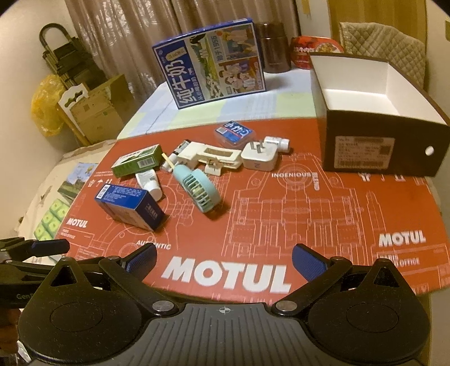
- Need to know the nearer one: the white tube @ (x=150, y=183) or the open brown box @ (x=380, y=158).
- The open brown box is closer.
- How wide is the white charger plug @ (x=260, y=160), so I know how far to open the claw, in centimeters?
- 6.2 centimeters, roughly.
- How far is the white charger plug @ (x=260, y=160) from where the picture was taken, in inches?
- Roughly 13.6 inches.
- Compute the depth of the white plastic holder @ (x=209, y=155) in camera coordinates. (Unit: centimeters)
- Approximately 38.2 centimeters.
